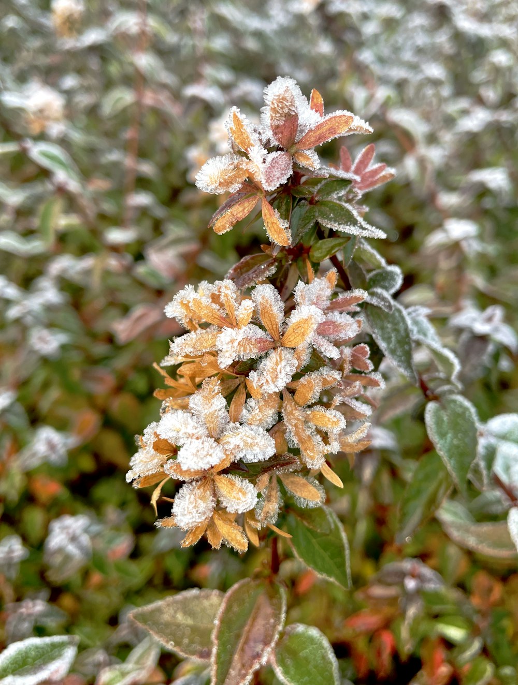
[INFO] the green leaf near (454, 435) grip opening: 11 mm.
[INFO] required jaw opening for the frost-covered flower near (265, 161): 34 mm.
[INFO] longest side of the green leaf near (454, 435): 23 mm.
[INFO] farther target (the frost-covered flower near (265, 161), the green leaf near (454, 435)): The green leaf.
